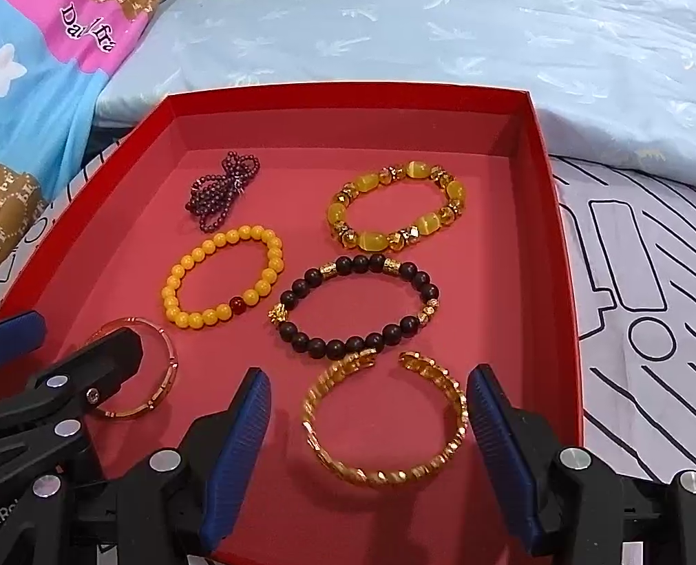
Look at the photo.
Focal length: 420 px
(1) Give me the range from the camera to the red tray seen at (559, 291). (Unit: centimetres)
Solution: 13.4 cm.
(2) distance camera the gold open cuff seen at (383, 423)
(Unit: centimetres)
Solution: 15.6 cm.
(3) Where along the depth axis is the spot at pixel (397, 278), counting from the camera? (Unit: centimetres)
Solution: 19.9 cm.
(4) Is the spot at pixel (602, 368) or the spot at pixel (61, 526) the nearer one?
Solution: The spot at pixel (61, 526).
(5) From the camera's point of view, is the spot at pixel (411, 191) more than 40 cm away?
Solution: No.
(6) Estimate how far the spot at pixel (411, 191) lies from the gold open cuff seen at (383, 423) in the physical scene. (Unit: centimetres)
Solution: 13.3 cm.
